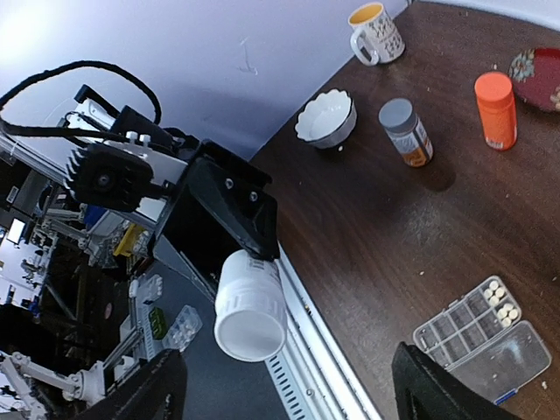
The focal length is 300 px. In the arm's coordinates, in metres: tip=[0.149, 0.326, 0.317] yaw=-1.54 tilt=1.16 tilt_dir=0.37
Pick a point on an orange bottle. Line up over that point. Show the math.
Orange bottle: pixel (493, 87)
Where the gripper would land: (443, 368)
Error right in the image ≈ 0.182 m
Error up in the image ≈ 0.281 m
Image right, in the arm's axes = (cos(yaw), sin(yaw)) = (cos(-1.54), sin(-1.54)) = (0.031, -1.000)
Image up, in the arm's axes = (-sin(yaw), cos(yaw)) = (1.000, 0.031)
Move = error right * image right + error up * image up = 0.182 * (0.031, -1.000) + 0.281 * (1.000, 0.031) = (0.287, -0.173) m
Goal = tip + move = (0.149, 0.326) + (0.287, -0.173) = (0.436, 0.153) m
Length of the move = sqrt(0.287^2 + (-0.173)^2) = 0.335 m
Lined up before the move (within 0.02 m)? 0.335 >= 0.02, so no
